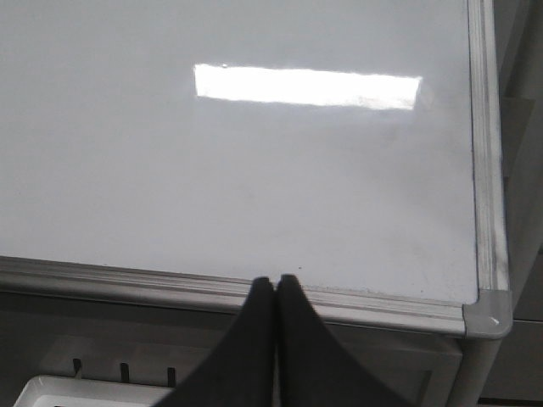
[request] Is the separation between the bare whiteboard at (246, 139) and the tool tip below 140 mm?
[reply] no
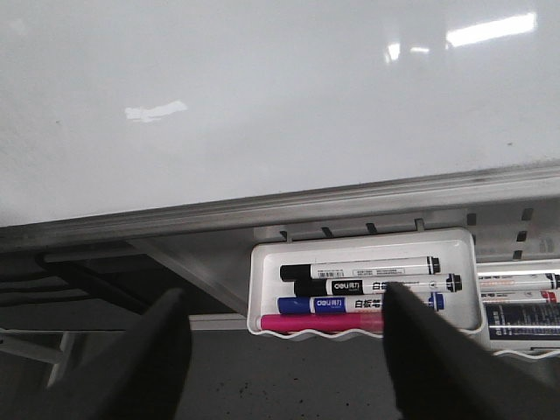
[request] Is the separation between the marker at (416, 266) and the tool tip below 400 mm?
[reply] yes
